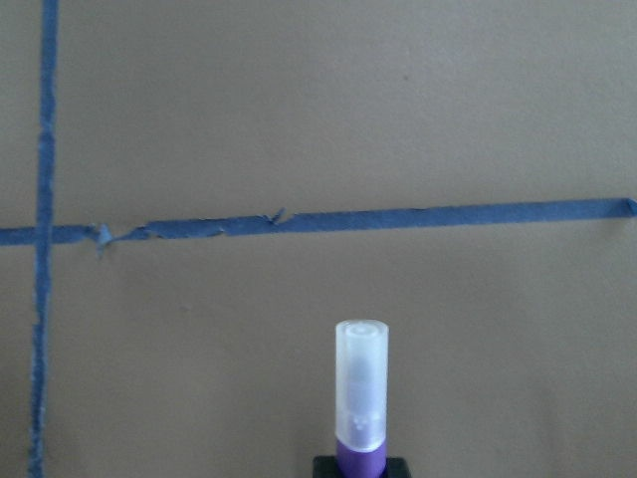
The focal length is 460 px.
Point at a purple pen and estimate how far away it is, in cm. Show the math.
Location: (361, 339)
Opposite edges: (335, 398), (385, 398)
Span in pixels = 385 - 335 = 50 px
Real span ≈ 1.6 cm
Distance = focal length · real span / span in pixels = 460 · 1.6 / 50 = 14.7 cm
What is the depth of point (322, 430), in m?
0.23
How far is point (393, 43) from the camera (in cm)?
25.0
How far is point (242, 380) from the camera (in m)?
0.23
